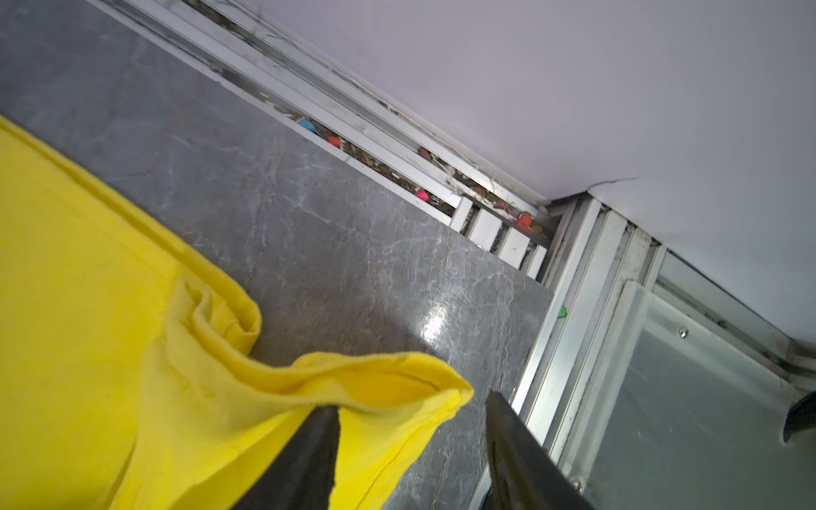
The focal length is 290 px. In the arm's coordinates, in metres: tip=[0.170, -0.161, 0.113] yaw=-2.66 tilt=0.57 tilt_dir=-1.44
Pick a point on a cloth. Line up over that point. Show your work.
Cloth: at (145, 418)
Spot straight below the gripper: (377, 340)
Gap right in the image: about -0.125 m
Gap up in the image: about -0.030 m
Image right, in the arm's axes = (cos(yaw), sin(yaw)) = (cos(-2.66), sin(-2.66)) = (-0.886, -0.463)
Image up, in the arm's axes = (-sin(yaw), cos(yaw)) = (0.463, -0.886)
Move = gap right * image right + gap up * image up = -0.125 * (-0.886, -0.463) + (-0.030) * (0.463, -0.886) = (0.097, 0.084) m
New position = tip + move = (0.170, -0.161) + (0.097, 0.084) = (0.267, -0.077) m
Length of the move = sqrt(0.097^2 + 0.084^2) = 0.128 m
Already lined up (within 0.02 m)? 0.128 >= 0.02, so no
